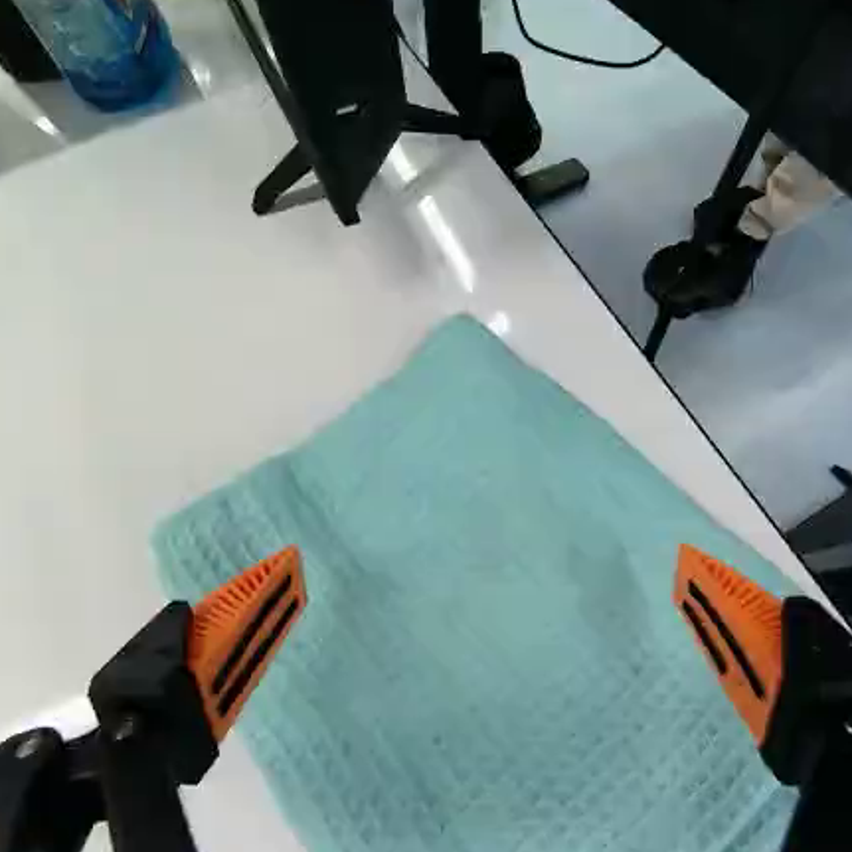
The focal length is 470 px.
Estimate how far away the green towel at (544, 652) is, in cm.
19.1
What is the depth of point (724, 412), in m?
1.080
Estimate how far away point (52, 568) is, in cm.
21.6
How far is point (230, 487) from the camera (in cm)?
22.7
